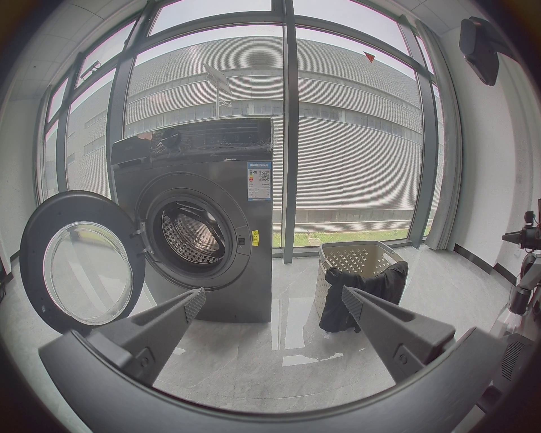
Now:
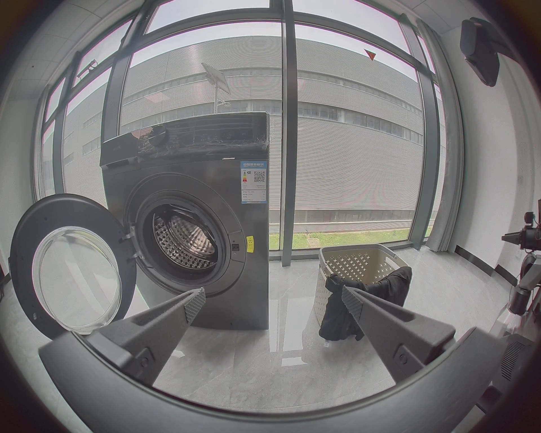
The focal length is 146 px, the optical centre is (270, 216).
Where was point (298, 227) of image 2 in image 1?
[299, 226]
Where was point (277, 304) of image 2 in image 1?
[279, 299]
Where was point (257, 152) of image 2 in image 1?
[262, 154]
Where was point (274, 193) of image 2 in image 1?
[276, 193]
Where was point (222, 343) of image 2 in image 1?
[226, 336]
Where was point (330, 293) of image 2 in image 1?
[329, 286]
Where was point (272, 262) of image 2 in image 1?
[274, 259]
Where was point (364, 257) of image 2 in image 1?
[363, 253]
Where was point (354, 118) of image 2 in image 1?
[355, 118]
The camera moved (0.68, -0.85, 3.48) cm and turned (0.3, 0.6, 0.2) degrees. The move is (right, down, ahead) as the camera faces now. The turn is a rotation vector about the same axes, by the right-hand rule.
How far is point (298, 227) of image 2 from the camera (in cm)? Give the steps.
Match in image 1: (299, 226)
Lens distortion: small
Corrected for the turn = (299, 226) rotated by (-0.3, -0.6, -0.2) degrees = (297, 227)
Disparity in x = 297 - 298 = -1 px, too small to triangulate
Depth by eye ≈ 114.2 cm
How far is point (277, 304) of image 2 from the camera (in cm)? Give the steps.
Match in image 1: (279, 299)
Lens distortion: too large to triangulate
Depth by eye ≈ 72.9 cm
